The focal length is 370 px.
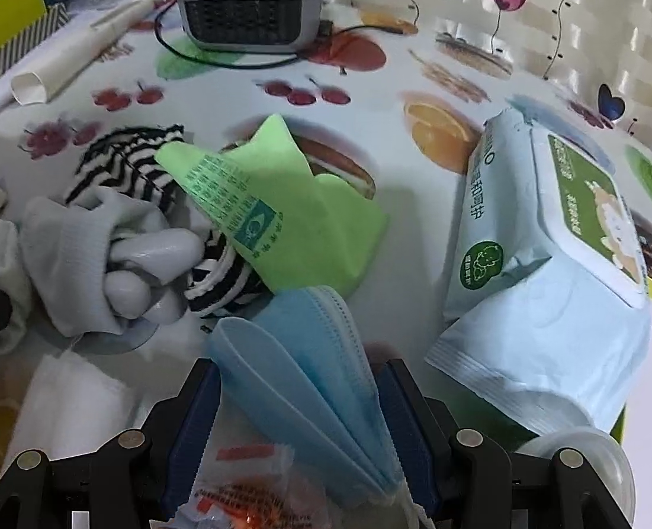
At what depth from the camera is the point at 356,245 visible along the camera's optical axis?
0.171 meters

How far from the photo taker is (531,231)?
0.118m

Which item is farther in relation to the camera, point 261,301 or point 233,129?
point 233,129

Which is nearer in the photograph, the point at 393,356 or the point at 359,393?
the point at 359,393

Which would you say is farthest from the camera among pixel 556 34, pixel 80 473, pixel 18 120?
pixel 556 34

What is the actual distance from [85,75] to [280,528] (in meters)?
0.368

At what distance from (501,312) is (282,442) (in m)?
0.086

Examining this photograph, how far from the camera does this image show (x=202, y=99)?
0.233 m

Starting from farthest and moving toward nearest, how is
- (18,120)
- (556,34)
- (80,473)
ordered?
1. (556,34)
2. (18,120)
3. (80,473)

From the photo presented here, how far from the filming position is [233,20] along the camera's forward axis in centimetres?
23.6

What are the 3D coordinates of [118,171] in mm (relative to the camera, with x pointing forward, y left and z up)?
(158, 103, 48)

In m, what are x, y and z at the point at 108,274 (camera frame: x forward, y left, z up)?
(0.115, 0.078, -0.003)

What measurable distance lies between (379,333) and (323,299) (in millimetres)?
38

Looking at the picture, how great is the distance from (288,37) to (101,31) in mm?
197

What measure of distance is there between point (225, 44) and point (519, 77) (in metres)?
0.305

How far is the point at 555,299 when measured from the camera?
0.352 feet

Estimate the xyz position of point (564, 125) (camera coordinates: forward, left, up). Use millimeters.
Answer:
(287, -239, 139)

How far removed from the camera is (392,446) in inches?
4.48

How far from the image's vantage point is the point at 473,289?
0.140m

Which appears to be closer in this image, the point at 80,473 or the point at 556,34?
the point at 80,473

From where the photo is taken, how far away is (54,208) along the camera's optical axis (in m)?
0.118

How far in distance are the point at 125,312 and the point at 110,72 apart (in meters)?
0.258

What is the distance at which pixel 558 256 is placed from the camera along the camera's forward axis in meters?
0.106
